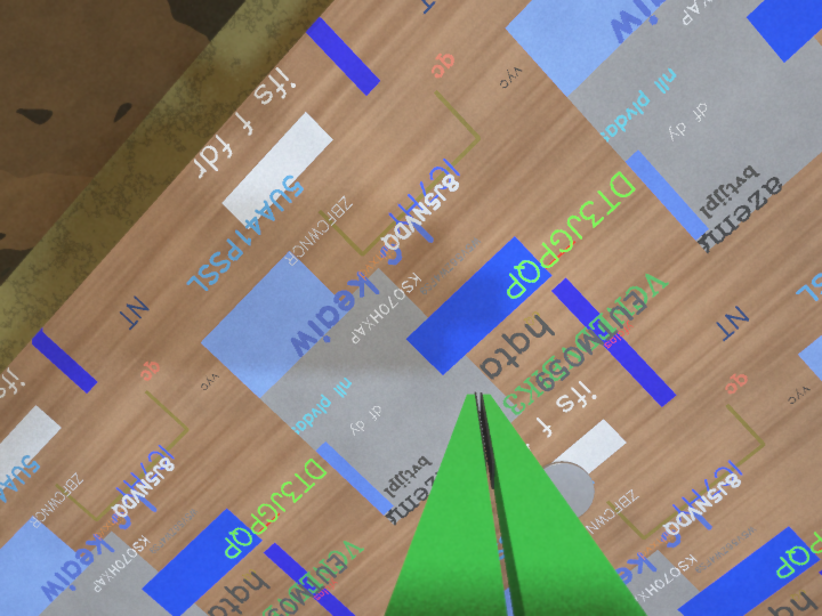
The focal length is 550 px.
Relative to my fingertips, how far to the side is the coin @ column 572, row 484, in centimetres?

4.0 right

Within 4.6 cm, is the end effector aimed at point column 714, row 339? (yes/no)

No

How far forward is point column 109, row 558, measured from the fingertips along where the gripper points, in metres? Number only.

0.044

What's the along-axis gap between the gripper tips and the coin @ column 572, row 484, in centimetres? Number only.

4.6

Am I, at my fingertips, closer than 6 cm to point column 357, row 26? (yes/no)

No

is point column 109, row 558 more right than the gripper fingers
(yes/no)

No

